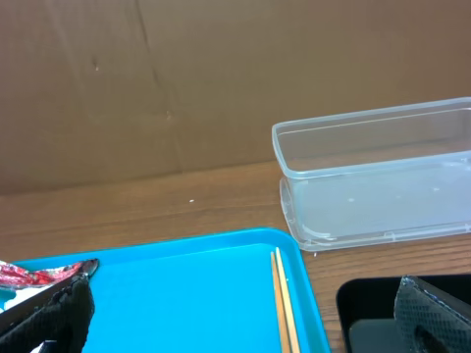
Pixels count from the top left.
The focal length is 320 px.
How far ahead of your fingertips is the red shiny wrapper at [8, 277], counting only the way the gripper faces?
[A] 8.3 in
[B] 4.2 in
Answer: A
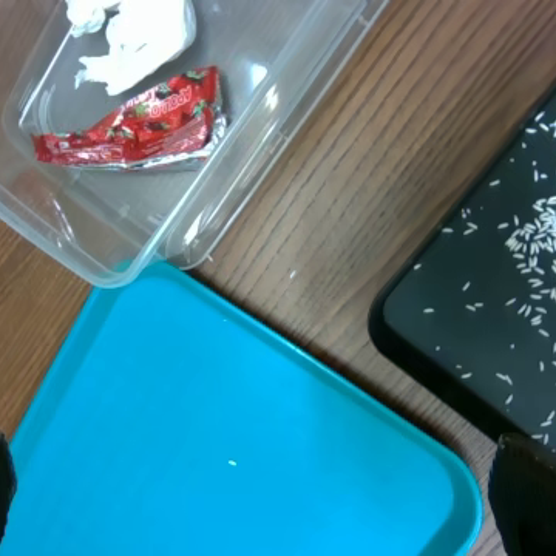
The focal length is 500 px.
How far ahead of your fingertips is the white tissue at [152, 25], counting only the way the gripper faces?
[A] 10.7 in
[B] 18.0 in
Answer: A
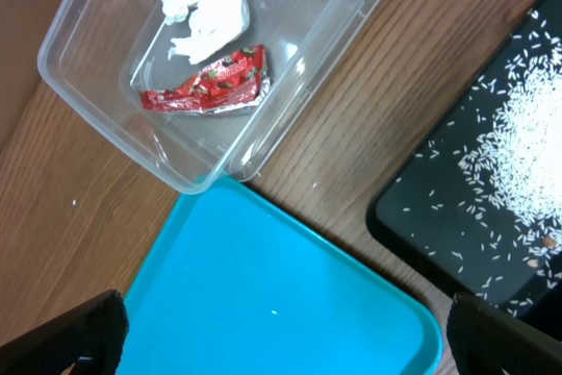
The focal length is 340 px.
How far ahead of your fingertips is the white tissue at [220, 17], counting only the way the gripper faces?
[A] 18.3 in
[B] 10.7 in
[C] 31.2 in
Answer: B
